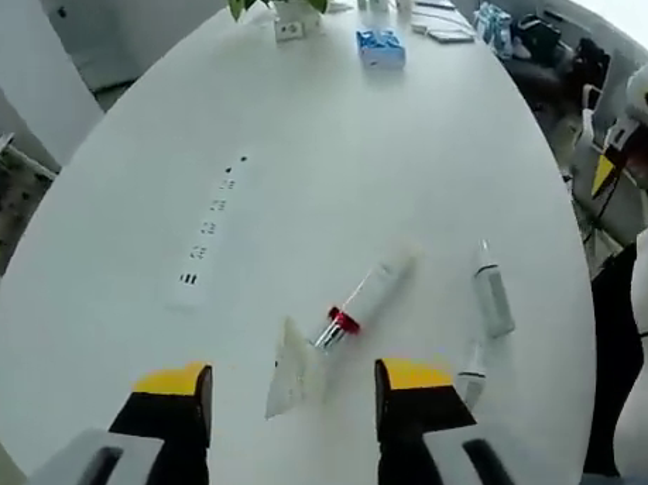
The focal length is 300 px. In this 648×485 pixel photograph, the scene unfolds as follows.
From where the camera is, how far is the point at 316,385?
303 mm

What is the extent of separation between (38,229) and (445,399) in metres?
0.82

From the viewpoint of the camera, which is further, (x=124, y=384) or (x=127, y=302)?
(x=127, y=302)

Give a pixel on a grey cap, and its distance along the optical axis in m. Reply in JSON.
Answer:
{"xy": [492, 293], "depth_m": 0.306}

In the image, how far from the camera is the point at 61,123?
1.52 metres

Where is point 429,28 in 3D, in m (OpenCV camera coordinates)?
(0.352, -0.648, 0.707)

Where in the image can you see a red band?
(345, 320)

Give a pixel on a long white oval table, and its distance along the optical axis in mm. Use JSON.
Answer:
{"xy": [288, 154], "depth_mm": 481}

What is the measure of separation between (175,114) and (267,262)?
1.567 feet

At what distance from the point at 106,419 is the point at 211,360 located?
0.641 ft

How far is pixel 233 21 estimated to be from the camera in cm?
93.5

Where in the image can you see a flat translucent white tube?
(294, 365)

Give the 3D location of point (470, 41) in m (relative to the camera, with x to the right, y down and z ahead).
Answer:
(0.479, -0.606, 0.687)

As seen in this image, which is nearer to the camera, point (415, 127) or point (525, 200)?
point (525, 200)

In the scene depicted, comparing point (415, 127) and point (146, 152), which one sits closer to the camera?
point (415, 127)

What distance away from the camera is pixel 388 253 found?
0.38 m

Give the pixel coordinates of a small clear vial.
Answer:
[472, 367]

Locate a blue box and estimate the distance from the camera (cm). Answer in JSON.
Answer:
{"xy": [380, 48], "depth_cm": 56.7}

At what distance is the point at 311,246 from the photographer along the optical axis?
1.283 ft

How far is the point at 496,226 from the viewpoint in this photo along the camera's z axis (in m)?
0.38

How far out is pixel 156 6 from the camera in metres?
1.60

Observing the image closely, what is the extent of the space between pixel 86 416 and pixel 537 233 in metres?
0.71

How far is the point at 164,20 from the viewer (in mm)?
1735
